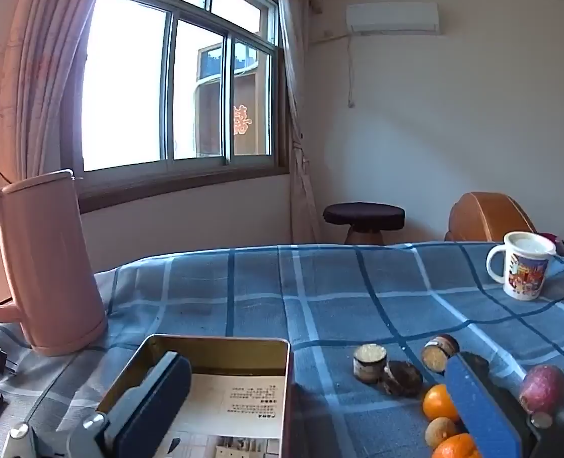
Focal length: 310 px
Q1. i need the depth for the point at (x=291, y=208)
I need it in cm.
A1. 259.2 cm

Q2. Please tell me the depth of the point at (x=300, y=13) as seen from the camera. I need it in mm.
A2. 2132 mm

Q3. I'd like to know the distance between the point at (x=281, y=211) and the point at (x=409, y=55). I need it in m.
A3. 1.734 m

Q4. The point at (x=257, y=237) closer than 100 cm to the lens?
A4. No

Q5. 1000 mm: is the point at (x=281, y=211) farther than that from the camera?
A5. Yes

